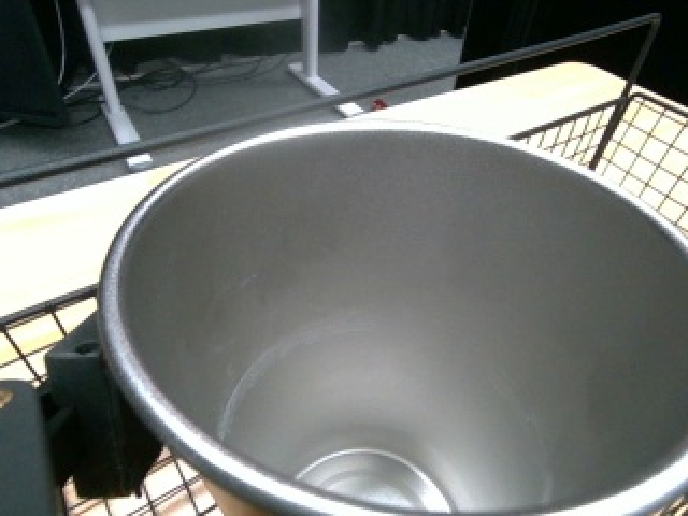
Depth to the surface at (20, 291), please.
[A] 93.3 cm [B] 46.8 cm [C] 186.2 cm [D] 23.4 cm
[D]
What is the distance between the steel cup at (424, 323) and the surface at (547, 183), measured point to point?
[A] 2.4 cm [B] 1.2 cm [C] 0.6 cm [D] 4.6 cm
[D]
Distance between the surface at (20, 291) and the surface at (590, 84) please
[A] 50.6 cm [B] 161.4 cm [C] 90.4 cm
[A]
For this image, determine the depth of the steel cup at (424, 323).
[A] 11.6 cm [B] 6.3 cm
[A]
